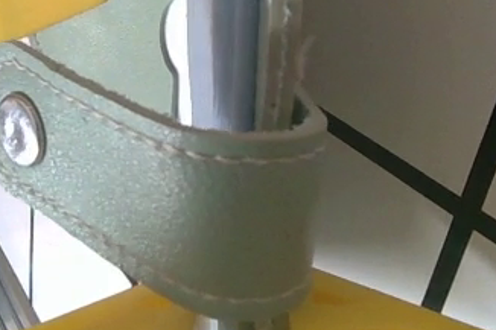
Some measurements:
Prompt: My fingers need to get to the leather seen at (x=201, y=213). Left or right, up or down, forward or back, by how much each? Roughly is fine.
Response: 0.00m left, 0.03m up and 0.02m back, relative to the hand.

